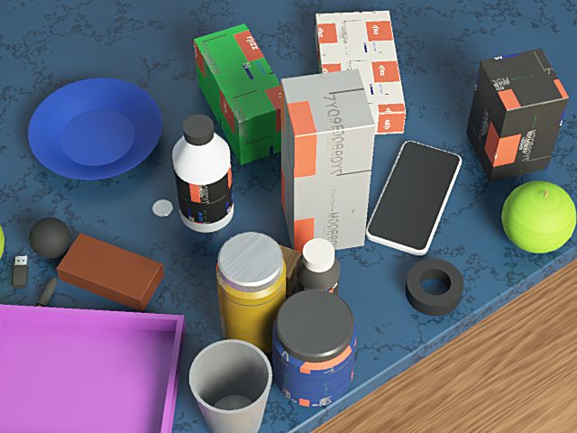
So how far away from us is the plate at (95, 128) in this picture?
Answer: approximately 1261 mm
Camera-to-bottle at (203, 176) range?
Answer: approximately 1104 mm
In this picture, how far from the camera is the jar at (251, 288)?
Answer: approximately 991 mm
